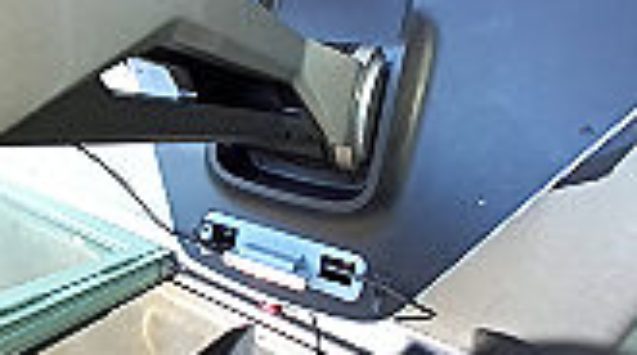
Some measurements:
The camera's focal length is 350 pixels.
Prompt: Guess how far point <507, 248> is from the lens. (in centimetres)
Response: Roughly 60.0 centimetres

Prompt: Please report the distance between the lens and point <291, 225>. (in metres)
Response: Roughly 0.421 metres

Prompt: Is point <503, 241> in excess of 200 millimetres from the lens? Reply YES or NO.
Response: YES

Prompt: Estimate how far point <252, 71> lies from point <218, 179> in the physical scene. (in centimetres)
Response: Roughly 28.8 centimetres

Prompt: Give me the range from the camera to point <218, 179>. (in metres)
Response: Roughly 0.467 metres

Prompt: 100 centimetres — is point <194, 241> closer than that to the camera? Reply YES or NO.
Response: YES

